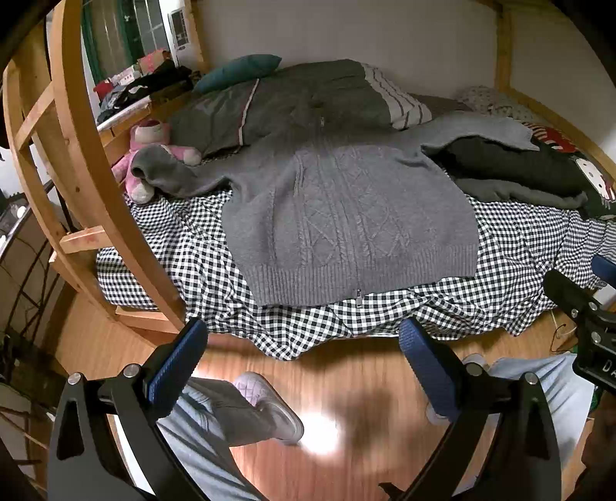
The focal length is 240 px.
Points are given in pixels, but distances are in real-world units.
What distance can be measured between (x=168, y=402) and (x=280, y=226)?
37.1 cm

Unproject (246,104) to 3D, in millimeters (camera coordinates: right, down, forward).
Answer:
(-210, -525, 682)

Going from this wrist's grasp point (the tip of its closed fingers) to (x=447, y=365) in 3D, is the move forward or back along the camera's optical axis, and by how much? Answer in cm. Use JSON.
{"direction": "back", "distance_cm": 6.0}

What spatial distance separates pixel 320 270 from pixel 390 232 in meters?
0.141

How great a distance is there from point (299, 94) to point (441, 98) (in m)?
1.021

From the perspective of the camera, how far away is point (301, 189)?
493 mm

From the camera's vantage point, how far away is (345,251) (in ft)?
1.276

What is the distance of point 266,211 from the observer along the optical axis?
1.378 ft

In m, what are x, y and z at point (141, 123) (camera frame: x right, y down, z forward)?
(-0.531, -0.423, 0.535)

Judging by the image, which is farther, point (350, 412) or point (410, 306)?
point (350, 412)

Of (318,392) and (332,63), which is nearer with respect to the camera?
(318,392)

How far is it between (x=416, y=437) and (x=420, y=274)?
0.582m

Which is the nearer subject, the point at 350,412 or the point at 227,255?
the point at 227,255

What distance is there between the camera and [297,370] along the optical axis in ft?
2.383

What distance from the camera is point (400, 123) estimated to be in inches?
26.14

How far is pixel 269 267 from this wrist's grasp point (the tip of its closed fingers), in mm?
248

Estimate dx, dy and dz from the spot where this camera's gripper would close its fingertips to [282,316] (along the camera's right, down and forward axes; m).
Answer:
(-0.042, 0.075, 0.278)

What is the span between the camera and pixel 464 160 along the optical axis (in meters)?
0.423

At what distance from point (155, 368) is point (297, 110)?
0.734 metres

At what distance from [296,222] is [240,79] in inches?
34.33

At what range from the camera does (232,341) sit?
0.813m

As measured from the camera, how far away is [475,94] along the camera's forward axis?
35.04 inches

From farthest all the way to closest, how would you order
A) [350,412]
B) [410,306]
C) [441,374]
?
[350,412]
[410,306]
[441,374]

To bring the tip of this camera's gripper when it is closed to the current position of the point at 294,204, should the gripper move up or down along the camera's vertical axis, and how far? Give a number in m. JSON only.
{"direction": "up", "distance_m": 0.133}

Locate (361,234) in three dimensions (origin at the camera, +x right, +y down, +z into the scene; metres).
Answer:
(0.095, -0.035, 0.398)

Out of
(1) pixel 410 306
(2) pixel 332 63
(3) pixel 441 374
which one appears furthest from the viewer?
(2) pixel 332 63

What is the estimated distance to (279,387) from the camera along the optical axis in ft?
2.276
